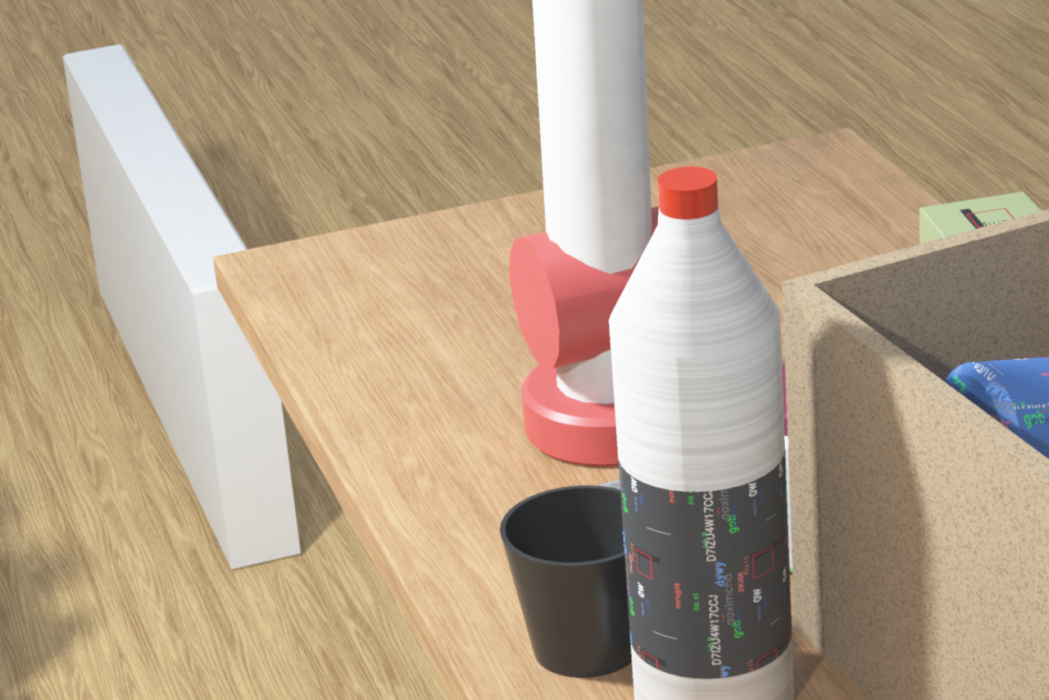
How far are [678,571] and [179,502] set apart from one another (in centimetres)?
160.9

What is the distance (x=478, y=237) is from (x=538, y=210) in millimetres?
62

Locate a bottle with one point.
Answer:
[702, 460]

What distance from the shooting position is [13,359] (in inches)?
131.95

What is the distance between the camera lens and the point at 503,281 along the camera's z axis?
204.6 cm

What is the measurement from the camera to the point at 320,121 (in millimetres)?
3950

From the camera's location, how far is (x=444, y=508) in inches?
69.25

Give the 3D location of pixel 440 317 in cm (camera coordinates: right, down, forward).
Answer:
(-6.0, -2.3, 200.0)

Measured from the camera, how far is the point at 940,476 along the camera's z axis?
54.99 inches

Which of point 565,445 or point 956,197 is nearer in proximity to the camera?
point 565,445

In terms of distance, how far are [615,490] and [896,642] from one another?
197mm

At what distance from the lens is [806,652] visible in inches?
62.39

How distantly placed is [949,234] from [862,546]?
0.435 metres

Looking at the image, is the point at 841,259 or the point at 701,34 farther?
the point at 701,34

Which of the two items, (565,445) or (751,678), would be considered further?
(565,445)

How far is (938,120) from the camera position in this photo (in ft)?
12.432

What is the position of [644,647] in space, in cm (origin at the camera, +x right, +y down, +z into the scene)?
(6.4, 16.0, 151.1)

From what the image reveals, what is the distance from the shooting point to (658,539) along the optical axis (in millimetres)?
1468
